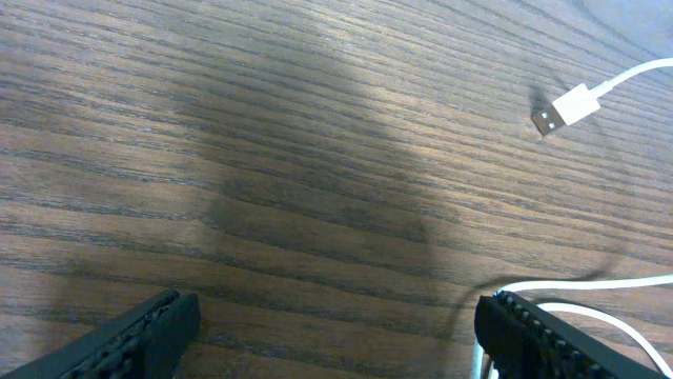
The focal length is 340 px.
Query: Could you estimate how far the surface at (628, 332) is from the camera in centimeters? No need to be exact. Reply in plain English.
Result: Somewhere near 15 cm.
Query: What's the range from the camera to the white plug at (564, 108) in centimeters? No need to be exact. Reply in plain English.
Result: The white plug at (564, 108) sits about 17 cm away.
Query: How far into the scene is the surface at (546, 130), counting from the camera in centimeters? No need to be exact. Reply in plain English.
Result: Maybe 18 cm.
